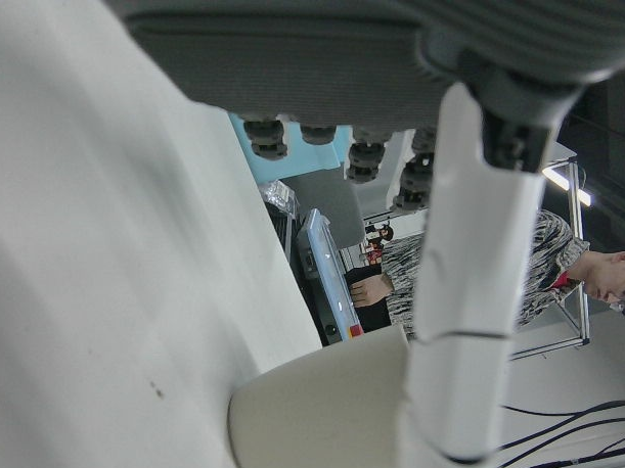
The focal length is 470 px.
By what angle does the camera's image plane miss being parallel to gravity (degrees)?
8 deg.
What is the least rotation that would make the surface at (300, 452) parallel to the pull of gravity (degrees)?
8 deg.
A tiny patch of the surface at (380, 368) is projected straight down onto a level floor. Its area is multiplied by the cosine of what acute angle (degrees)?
85 deg.
